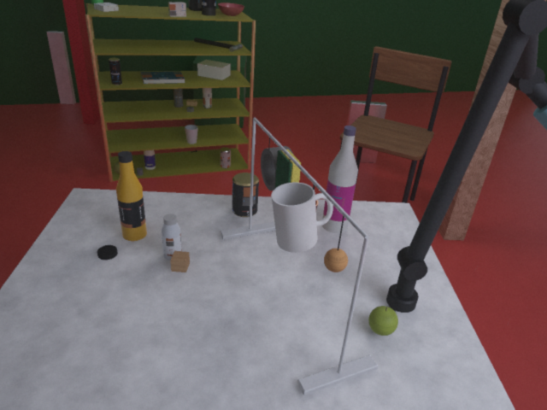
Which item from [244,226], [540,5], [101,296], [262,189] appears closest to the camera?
[540,5]

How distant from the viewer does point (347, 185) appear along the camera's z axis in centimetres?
118.0

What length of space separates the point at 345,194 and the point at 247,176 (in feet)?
0.933

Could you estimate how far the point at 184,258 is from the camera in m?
1.075

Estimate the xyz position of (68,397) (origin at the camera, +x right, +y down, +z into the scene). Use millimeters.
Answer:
(-348, 329, 798)

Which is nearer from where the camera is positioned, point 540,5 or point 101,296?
point 540,5

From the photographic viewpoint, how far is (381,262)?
1.157 metres

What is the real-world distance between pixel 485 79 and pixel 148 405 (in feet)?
2.650

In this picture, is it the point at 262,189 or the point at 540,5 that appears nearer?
the point at 540,5

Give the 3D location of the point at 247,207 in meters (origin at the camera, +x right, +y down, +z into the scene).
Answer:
(-0.072, 0.009, 1.281)

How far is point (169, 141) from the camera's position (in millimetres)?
2785

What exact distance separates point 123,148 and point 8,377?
1.982 meters

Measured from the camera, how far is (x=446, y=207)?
0.872 m

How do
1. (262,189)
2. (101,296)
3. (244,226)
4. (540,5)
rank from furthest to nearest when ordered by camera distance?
(262,189)
(244,226)
(101,296)
(540,5)

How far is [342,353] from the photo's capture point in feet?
2.676

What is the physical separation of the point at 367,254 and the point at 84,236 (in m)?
0.730

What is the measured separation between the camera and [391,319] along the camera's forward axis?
36.05 inches

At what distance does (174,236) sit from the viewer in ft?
3.562

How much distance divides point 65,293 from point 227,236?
39.5 centimetres

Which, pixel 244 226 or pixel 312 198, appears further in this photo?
pixel 244 226

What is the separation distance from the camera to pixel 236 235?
1209 mm

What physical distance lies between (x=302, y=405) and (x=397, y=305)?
0.326m

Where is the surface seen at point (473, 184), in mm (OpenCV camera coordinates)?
(1004, -101, 2205)
